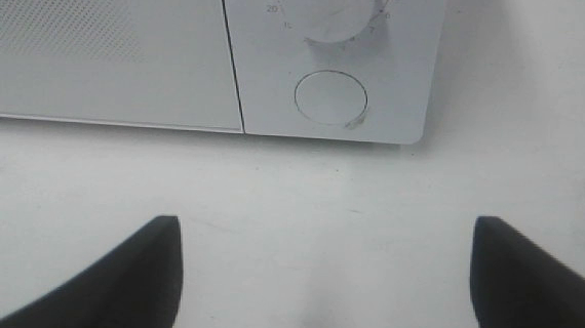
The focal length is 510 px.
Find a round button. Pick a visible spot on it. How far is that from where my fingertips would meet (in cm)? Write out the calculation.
Where the fingertips would meet: pixel (329, 250), depth ≈ 12.0 cm
Round button: pixel (329, 97), depth ≈ 24.9 cm
Ahead = object depth - fingertip depth = 24.9 - 12.0 = 12.9 cm
Right of the fingertips ≈ 0.0 cm
Down from the fingertips ≈ -4.1 cm
Straight-line distance = √(ahead² + right² + down²) = √(12.9² + 0.0² + (-4.1)²) = 13.5 cm
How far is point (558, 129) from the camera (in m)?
0.30
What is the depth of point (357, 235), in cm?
24.5
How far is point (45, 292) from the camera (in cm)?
22.3
